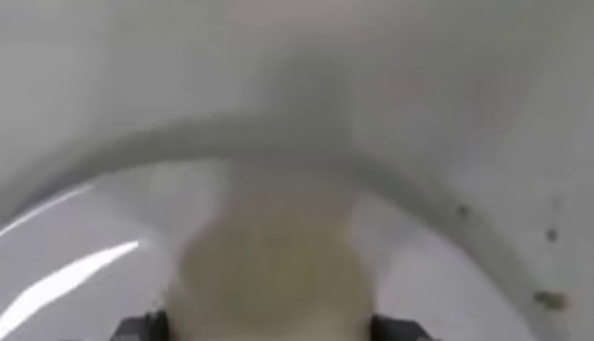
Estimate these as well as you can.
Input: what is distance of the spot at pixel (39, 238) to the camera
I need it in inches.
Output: 10.2 inches.
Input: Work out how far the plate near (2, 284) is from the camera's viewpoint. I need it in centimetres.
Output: 25.6 centimetres.
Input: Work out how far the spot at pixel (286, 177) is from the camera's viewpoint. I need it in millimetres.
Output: 274 millimetres.
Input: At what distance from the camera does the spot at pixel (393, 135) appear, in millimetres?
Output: 303 millimetres.
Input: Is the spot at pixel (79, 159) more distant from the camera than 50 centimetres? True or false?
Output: False.
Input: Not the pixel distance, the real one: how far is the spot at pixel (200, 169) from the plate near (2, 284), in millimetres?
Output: 96 millimetres.
